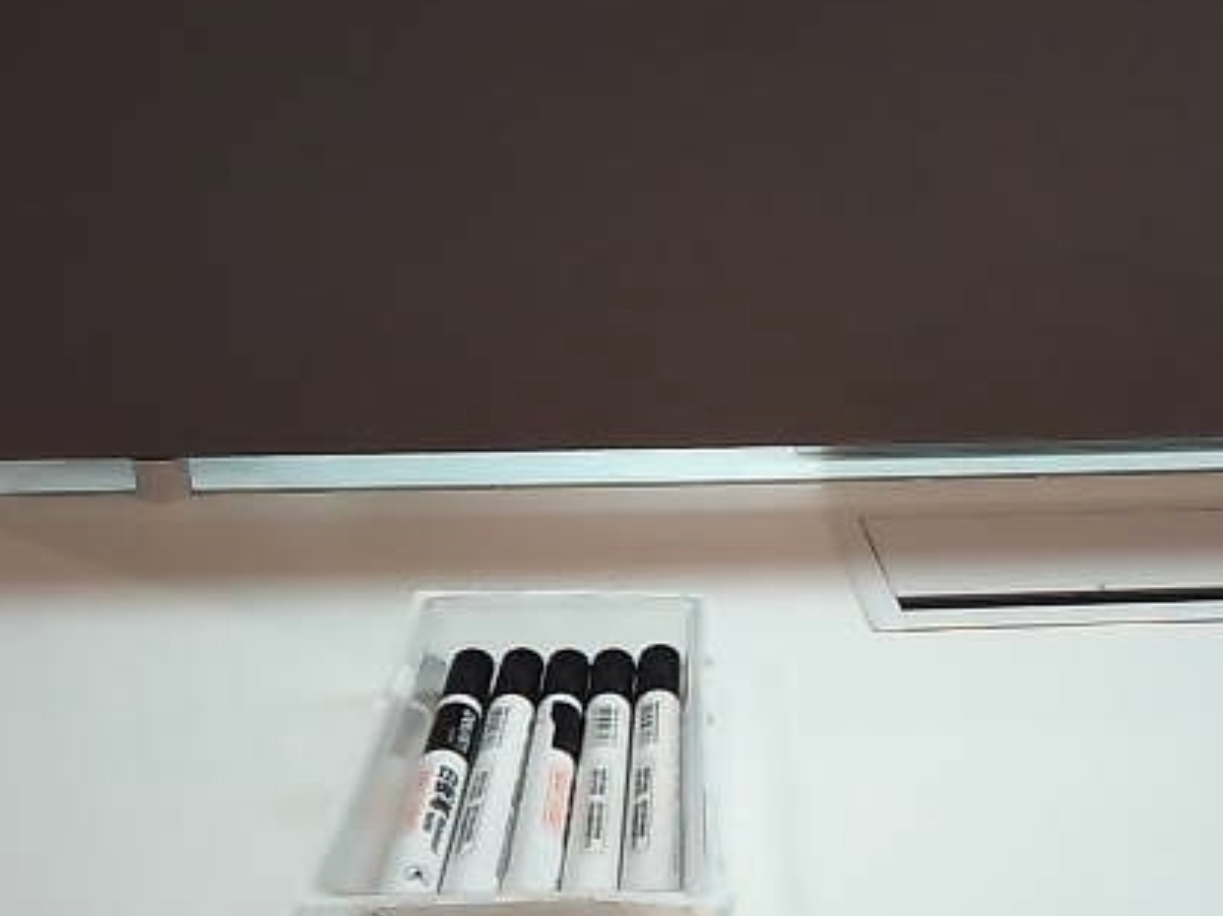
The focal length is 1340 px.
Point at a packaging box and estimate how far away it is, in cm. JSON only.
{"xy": [559, 610], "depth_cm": 48.9}
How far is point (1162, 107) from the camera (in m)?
0.556
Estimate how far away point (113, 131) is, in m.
0.527
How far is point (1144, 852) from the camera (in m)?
0.392
